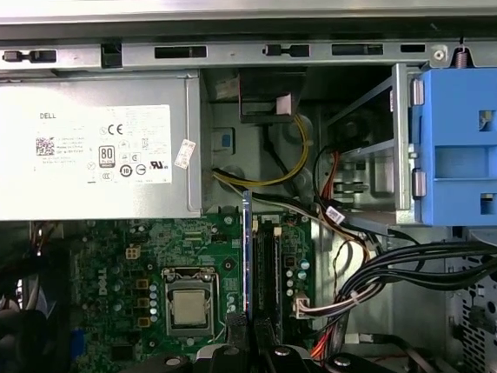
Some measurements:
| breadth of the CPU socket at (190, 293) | 1.8 inches. |
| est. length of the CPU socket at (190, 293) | 2.6 inches. |
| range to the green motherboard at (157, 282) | 12.9 inches. |
